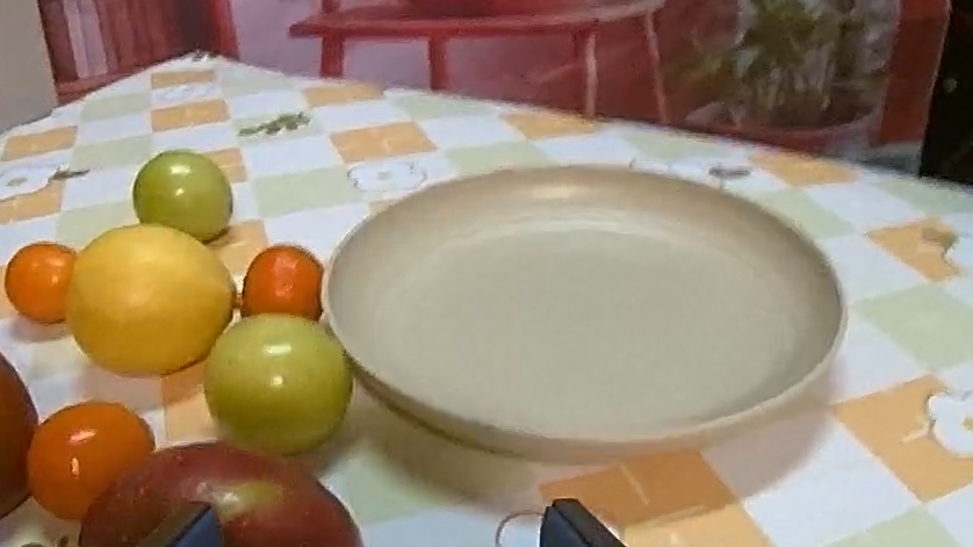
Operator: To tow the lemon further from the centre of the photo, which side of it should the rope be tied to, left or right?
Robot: left
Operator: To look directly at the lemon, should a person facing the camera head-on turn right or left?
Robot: right
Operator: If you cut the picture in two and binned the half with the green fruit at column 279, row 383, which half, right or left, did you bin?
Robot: left
